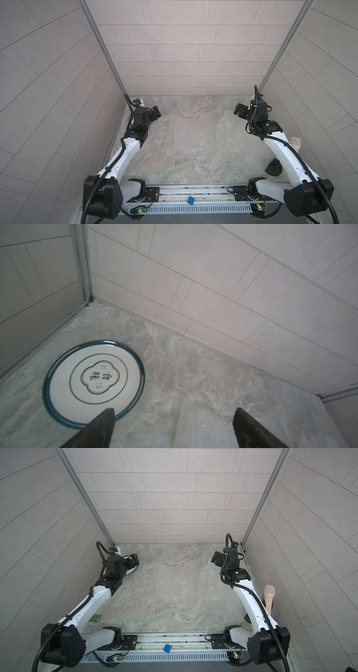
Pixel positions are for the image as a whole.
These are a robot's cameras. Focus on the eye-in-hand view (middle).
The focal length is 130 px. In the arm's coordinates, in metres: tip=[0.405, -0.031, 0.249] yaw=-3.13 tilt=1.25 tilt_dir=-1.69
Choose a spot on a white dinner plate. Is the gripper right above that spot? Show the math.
White dinner plate: pixel (93, 382)
Going straight down, the gripper lands at: (134, 443)
Gap right in the image ≈ -0.111 m
Gap up in the image ≈ 0.094 m
Image right, in the arm's axes = (cos(yaw), sin(yaw)) = (cos(-3.13), sin(-3.13)) = (-1.000, -0.012)
Image up, in the arm's axes = (-sin(yaw), cos(yaw)) = (0.012, -1.000)
Move = gap right * image right + gap up * image up = -0.111 * (-1.000, -0.012) + 0.094 * (0.012, -1.000) = (0.112, -0.093) m
New position = tip + move = (0.405, -0.031) + (0.112, -0.093) = (0.517, -0.124) m
Length of the move = sqrt(0.112^2 + (-0.093)^2) = 0.146 m
Lined up (within 0.02 m)? 0.146 >= 0.02, so no
